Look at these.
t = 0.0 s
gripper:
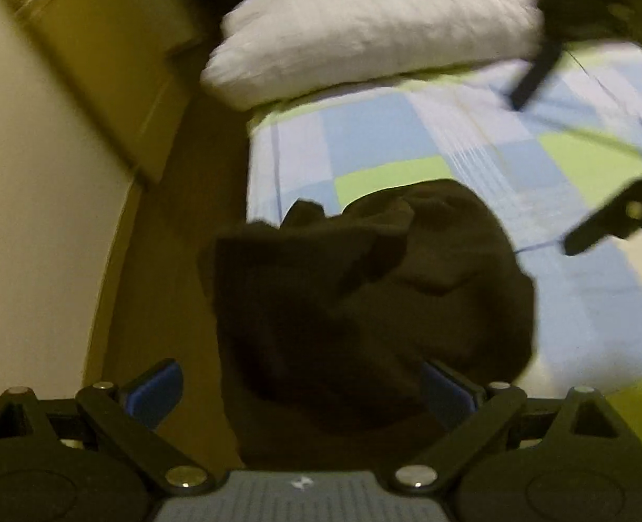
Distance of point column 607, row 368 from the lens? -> around 0.254 meters
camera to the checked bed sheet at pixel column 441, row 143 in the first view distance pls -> around 0.472 meters
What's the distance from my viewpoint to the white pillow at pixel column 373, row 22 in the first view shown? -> around 0.527 meters
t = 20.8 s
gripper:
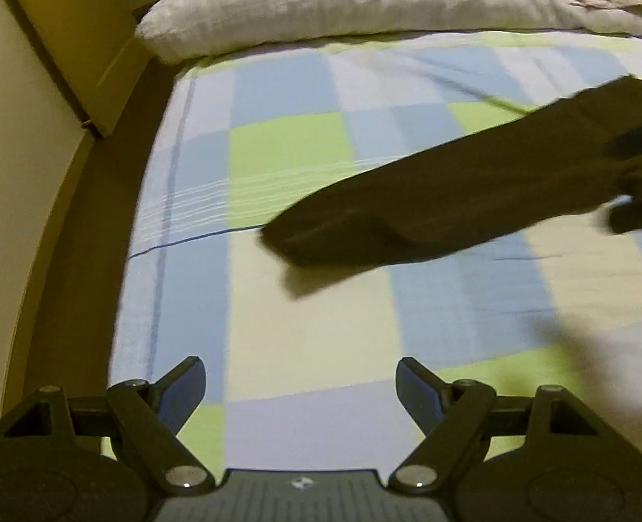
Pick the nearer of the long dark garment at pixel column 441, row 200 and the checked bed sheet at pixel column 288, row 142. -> the long dark garment
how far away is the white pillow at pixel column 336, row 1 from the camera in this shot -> around 0.521 meters
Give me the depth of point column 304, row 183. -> around 0.388 meters
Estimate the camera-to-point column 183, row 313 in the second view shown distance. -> around 0.309 meters
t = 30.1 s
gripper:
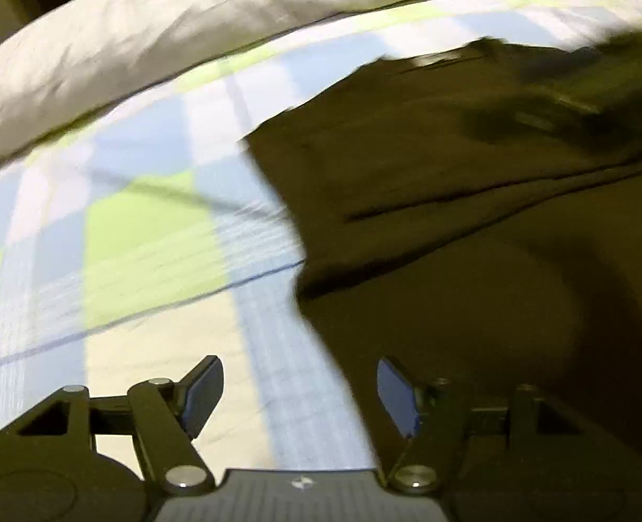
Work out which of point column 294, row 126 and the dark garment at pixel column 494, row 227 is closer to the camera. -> the dark garment at pixel column 494, row 227
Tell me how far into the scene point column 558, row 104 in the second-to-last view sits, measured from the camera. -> around 0.428 meters
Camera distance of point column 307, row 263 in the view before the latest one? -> around 0.320 meters
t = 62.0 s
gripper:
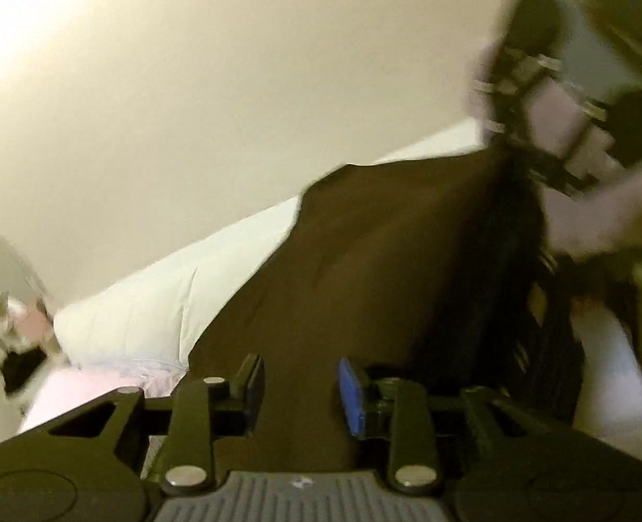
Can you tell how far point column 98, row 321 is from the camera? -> around 0.974 meters
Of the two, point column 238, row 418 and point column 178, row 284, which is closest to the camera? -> point column 238, row 418
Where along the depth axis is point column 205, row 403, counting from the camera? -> around 0.089 meters
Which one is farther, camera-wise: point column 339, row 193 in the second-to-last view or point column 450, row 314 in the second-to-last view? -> point column 339, row 193 in the second-to-last view
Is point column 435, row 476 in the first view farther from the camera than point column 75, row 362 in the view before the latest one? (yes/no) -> no
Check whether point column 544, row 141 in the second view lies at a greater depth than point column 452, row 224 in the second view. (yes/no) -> yes
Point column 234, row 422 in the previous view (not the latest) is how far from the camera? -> around 0.239 meters
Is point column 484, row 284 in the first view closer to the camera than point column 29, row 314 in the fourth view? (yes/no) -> yes
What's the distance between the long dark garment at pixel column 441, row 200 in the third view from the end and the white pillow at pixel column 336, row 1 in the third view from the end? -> around 0.403 meters
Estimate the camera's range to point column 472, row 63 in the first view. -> around 0.573 meters
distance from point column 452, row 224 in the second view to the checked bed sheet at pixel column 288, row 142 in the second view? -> around 0.206 meters
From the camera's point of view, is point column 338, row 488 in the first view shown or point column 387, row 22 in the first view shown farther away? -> point column 387, row 22 in the first view shown
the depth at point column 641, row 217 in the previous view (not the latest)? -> around 0.275 meters
